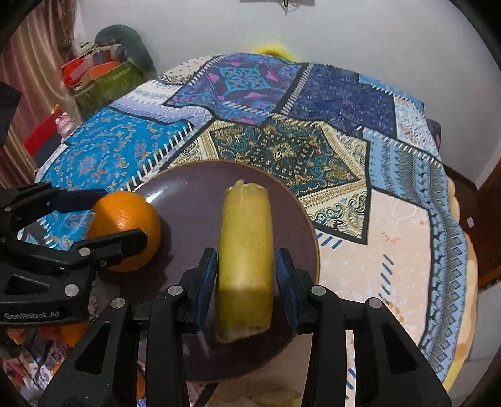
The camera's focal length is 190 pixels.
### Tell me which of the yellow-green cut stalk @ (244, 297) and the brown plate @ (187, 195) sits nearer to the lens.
the yellow-green cut stalk

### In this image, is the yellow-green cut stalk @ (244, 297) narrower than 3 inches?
yes

